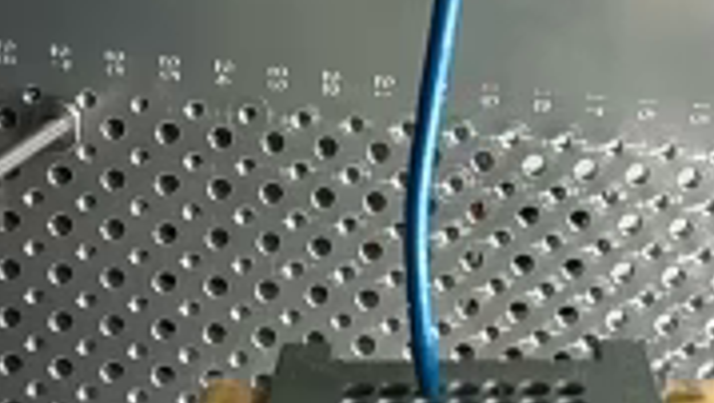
(1) Please tell me the depth of the surface at (x=237, y=297) as seen from the camera.
Solution: 478 millimeters
(2) The surface at (x=153, y=5) is how far from the camera?
Solution: 450 millimeters
(3) How far from the camera would you say the surface at (x=508, y=241) is?
Solution: 466 millimeters
(4) Depth to the surface at (x=476, y=81), please.
Solution: 450 millimeters
(5) Is distance camera to the surface at (x=444, y=149) smaller than 300 millimeters?
Solution: nope
(6) What's the depth of the surface at (x=337, y=205) in this frame?
Solution: 466 millimeters
(7) Can you estimate how far the surface at (x=416, y=61) is from the surface at (x=476, y=81)?
Solution: 24 millimeters
